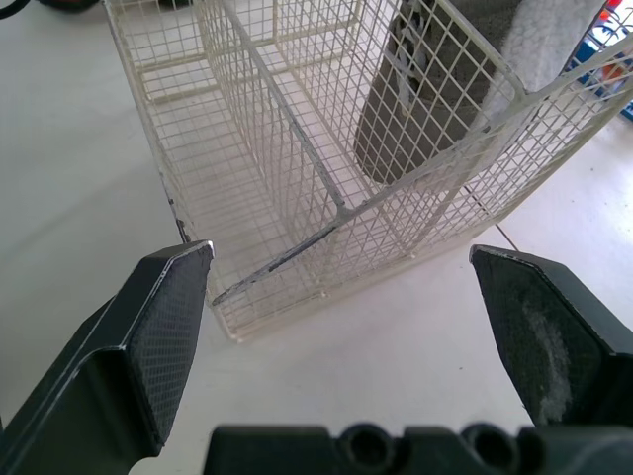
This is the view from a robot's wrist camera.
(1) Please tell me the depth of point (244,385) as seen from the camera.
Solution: The depth is 252 mm.
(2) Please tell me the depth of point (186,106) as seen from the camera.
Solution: The depth is 361 mm.
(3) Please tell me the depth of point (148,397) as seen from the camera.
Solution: The depth is 63 mm.
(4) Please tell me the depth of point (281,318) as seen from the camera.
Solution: The depth is 273 mm.
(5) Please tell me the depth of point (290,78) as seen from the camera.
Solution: The depth is 379 mm.
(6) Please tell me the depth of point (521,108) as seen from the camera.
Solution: The depth is 144 mm.
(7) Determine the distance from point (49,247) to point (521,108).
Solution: Just about 318 mm.
